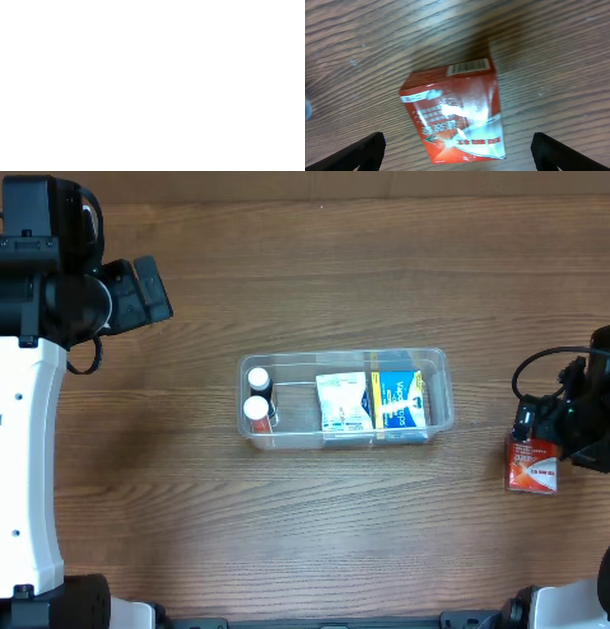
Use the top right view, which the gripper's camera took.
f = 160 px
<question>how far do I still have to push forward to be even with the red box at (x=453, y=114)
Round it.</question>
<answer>0.03 m.</answer>
